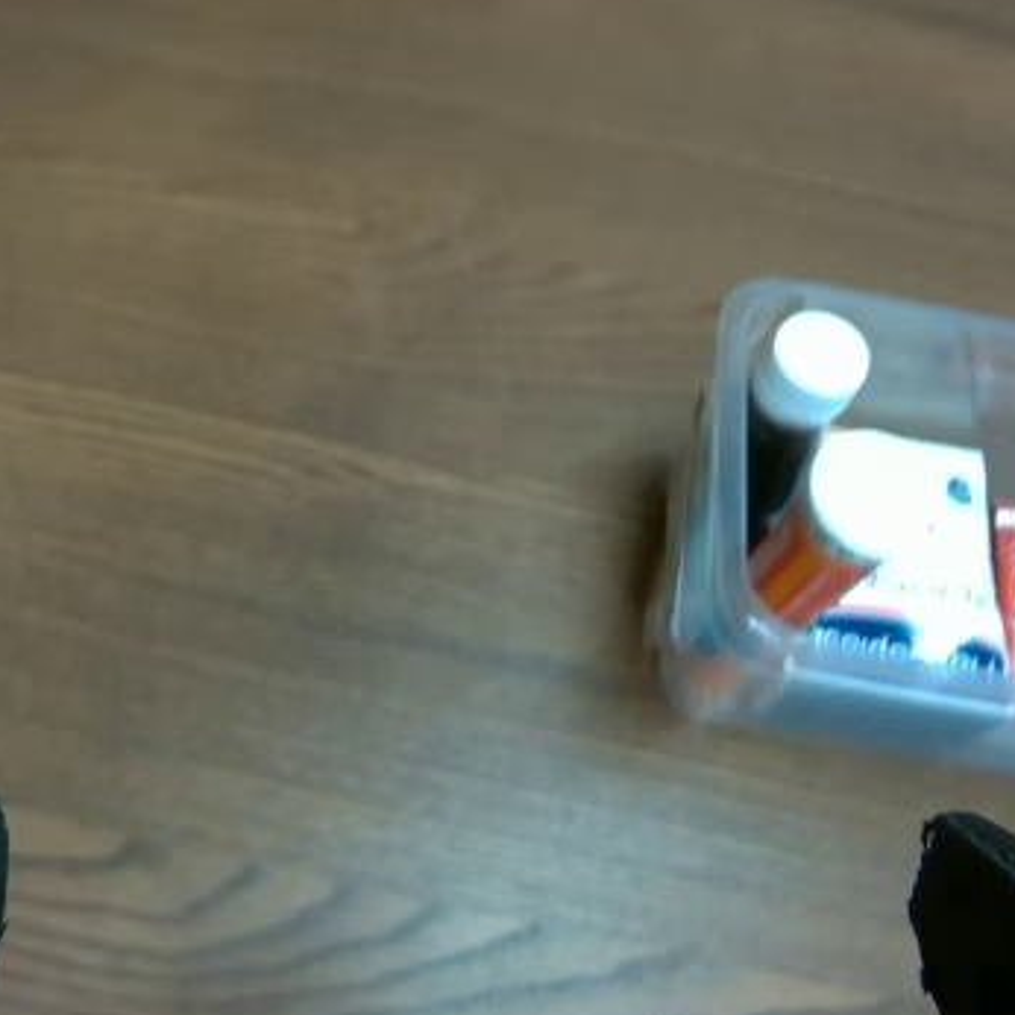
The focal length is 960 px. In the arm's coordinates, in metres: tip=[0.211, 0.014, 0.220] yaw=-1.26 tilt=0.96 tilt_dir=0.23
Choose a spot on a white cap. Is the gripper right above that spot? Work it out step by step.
White cap: at (816, 356)
Going straight down, the gripper lands at: (362, 965)
Gap right in the picture ≈ 0.121 m
Gap up in the picture ≈ 0.161 m
Picture right, in the arm's axes = (cos(yaw), sin(yaw)) = (cos(-1.26), sin(-1.26)) = (0.306, -0.952)
Picture up, in the arm's axes = (-sin(yaw), cos(yaw)) = (0.952, 0.306)
Move = gap right × picture right + gap up × picture up = 0.121 × (0.306, -0.952) + 0.161 × (0.952, 0.306) = (0.190, -0.066) m
Goal = tip + move = (0.211, 0.014) + (0.190, -0.066) = (0.401, -0.052) m
Length of the move = √(0.190² + (-0.066)²) = 0.201 m
Lined up (within 0.02 m)? 0.201 ≥ 0.02, so no
